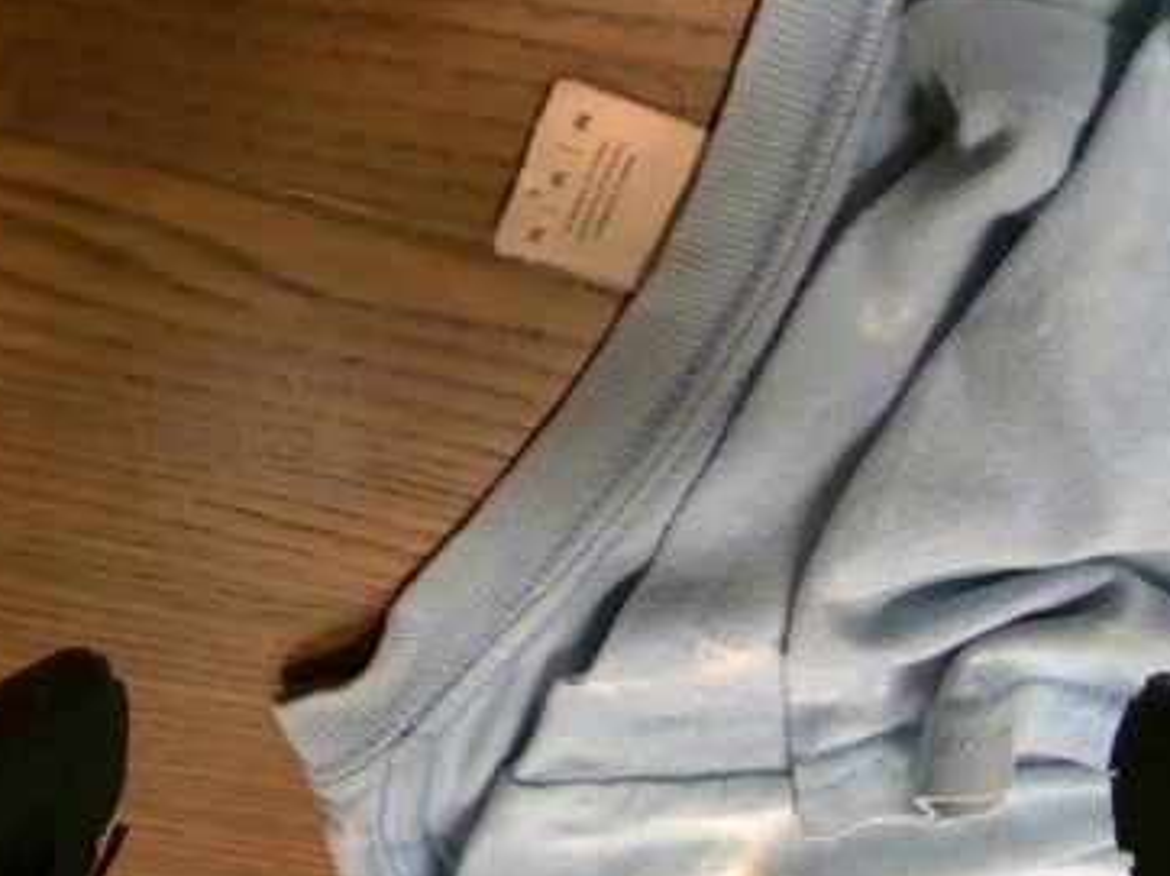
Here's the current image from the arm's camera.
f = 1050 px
Q1. At a 4.4 centimeters opening, is the white label too wide for the gripper fingers? True or false?
A1. false

Q2. With the white label as the goal, is the required motion of the cloth at [1123, 379] to the left or to the right in the image?
A2. left

Q3. To land on the white label, should the cloth at [1123, 379] move up or down on screen?
A3. up

